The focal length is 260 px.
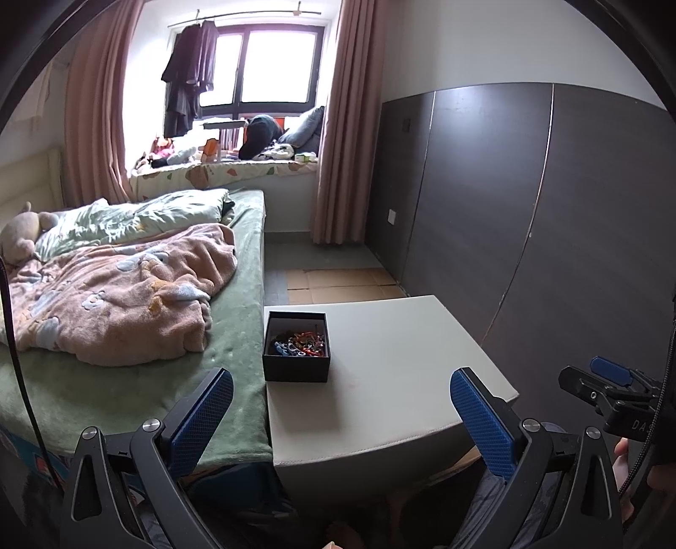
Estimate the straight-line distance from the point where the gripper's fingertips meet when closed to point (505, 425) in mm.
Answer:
86

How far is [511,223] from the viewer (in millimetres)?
731

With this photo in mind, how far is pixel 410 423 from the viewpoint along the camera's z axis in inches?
13.68

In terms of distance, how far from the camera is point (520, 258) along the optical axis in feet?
2.343

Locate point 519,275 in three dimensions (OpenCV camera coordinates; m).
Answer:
(0.602, -0.063, 0.721)

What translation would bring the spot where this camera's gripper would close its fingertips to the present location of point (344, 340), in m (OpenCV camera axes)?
(0.010, 0.055, 0.372)

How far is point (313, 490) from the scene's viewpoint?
1.190 feet

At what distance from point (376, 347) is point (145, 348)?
428 mm

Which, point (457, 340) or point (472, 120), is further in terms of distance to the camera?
point (472, 120)

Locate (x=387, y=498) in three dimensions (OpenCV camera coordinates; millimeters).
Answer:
(128, 546, 528)

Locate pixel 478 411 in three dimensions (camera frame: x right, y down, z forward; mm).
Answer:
(54, 46, 84)

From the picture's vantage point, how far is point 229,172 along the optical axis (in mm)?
1597

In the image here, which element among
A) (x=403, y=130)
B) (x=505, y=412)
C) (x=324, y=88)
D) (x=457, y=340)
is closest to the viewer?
(x=505, y=412)

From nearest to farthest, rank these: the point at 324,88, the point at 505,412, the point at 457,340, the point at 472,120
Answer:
the point at 505,412 < the point at 457,340 < the point at 472,120 < the point at 324,88

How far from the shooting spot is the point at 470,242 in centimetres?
95.4

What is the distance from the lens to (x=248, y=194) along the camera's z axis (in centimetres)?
151.4

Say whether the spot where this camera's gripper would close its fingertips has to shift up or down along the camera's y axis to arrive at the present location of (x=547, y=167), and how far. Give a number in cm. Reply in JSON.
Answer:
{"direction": "up", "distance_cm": 42.7}

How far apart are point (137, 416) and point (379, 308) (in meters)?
0.544

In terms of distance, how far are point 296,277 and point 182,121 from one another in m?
1.736

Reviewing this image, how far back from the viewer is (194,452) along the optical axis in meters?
0.070

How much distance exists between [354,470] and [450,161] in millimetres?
1203

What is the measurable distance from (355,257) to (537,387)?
1479 mm

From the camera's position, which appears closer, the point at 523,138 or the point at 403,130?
the point at 523,138

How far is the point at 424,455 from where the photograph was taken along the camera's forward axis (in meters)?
0.382

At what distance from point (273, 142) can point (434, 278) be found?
1.778 metres

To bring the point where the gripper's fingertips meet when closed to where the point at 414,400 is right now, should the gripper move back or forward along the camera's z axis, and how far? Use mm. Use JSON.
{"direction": "forward", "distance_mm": 256}

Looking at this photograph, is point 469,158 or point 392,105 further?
point 392,105
